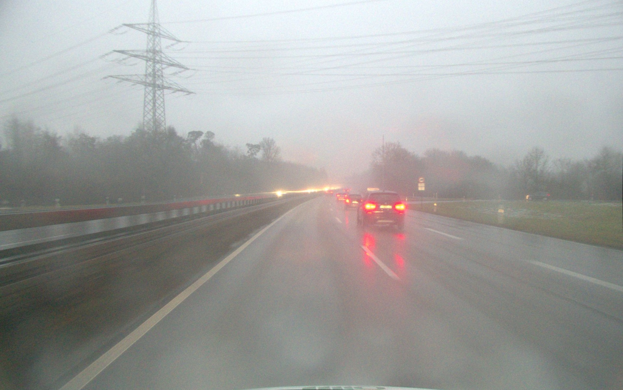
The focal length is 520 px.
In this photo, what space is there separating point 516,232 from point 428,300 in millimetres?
22656

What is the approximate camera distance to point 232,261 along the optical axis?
11595 mm

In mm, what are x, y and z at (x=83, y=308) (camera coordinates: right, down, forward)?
(-2930, 1392, 6591)

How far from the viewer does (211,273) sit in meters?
9.81

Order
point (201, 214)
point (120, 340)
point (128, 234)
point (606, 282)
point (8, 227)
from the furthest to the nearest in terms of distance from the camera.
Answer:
point (201, 214)
point (128, 234)
point (606, 282)
point (8, 227)
point (120, 340)

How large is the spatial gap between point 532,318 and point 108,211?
6.59 m

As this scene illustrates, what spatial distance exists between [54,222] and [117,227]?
267 centimetres

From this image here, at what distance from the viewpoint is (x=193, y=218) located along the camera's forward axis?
53.2ft

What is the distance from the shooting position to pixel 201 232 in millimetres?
17703

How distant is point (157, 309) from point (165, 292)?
90 centimetres

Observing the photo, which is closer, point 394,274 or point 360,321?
point 360,321

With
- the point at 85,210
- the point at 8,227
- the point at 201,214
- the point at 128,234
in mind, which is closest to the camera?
the point at 8,227

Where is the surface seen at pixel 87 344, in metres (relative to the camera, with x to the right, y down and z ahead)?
(-2.33, 1.48, 5.32)

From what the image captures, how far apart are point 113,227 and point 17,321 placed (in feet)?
11.9

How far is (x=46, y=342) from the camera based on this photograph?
518 cm

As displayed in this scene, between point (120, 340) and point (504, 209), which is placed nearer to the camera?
point (120, 340)

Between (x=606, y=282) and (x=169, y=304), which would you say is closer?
(x=169, y=304)

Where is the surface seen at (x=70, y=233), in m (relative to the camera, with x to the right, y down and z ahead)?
(-3.75, 0.60, 8.01)

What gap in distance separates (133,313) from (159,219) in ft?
19.7

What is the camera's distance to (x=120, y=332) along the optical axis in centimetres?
580

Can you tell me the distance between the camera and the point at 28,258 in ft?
22.1

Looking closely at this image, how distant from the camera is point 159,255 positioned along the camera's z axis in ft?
40.7

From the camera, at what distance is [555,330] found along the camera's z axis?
20.1 feet
